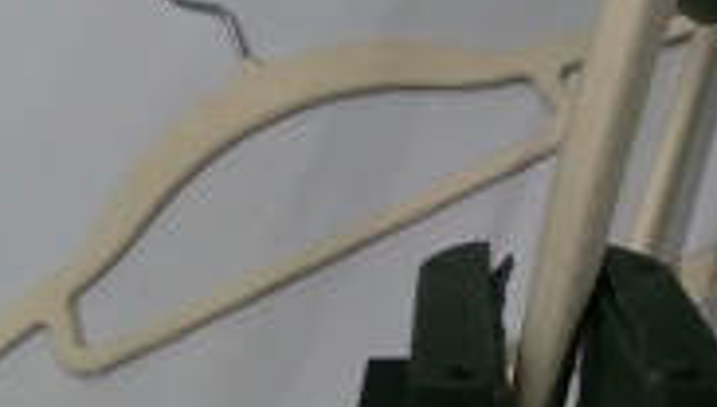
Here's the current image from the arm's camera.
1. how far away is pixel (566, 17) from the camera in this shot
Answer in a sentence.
Measured from the camera, pixel (566, 17) is 24.7 centimetres away.
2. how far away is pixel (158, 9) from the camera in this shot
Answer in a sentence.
Measured from the camera, pixel (158, 9) is 29.4 centimetres away.
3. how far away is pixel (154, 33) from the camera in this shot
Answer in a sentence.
Measured from the camera, pixel (154, 33) is 28.9 centimetres away.
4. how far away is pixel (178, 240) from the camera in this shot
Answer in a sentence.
Measured from the camera, pixel (178, 240) is 24.3 centimetres away.
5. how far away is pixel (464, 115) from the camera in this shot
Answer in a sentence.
Measured from the camera, pixel (464, 115) is 23.9 centimetres away.
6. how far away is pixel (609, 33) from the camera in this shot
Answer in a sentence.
Measured from the camera, pixel (609, 33) is 8.4 centimetres away.
